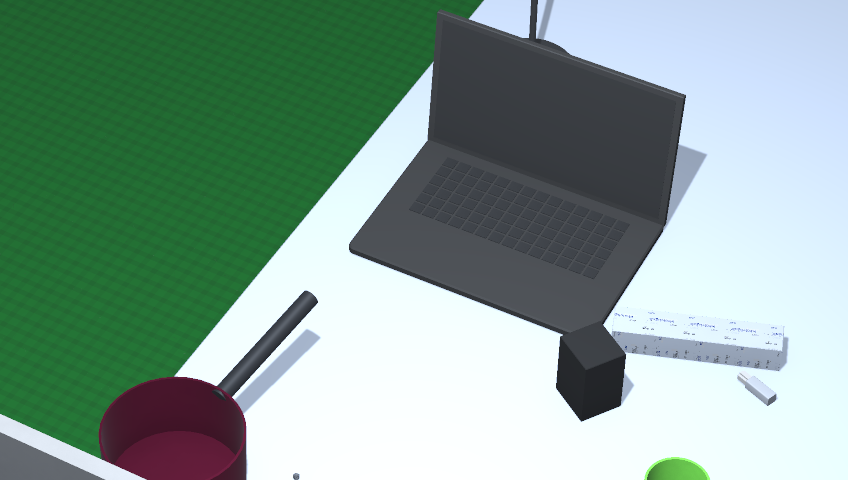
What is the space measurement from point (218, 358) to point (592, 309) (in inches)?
18.49

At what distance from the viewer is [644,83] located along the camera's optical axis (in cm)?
334.6

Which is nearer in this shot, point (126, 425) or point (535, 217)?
point (126, 425)

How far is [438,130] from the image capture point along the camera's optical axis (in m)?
3.551

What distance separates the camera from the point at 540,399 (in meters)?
3.267

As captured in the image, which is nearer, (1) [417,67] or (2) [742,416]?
(2) [742,416]

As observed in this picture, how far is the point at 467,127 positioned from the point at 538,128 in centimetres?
10.7

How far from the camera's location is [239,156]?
4730 millimetres

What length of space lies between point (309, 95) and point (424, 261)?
4.849 feet

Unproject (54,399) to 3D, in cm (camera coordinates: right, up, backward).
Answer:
(-59.4, -25.6, -432.3)

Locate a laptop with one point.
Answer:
(530, 179)

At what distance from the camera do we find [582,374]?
3189 millimetres

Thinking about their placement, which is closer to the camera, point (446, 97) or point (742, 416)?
point (742, 416)

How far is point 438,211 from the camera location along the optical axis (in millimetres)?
3475

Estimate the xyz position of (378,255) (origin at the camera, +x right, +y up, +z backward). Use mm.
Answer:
(-58, -20, -3417)

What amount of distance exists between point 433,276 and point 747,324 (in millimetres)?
399

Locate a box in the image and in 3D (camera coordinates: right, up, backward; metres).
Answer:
(590, 371), at (0.197, -0.156, -3.182)

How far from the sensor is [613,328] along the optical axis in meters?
3.300

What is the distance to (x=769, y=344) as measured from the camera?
3.287m
